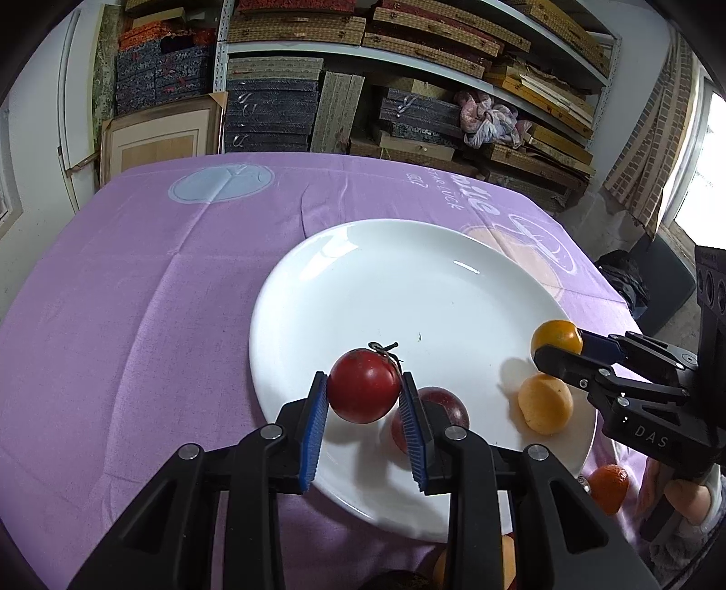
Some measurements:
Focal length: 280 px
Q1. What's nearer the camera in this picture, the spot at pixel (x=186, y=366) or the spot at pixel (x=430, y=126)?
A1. the spot at pixel (x=186, y=366)

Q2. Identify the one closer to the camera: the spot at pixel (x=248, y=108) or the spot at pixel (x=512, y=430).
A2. the spot at pixel (x=512, y=430)

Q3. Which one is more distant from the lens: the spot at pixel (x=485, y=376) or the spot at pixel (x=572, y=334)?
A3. the spot at pixel (x=485, y=376)

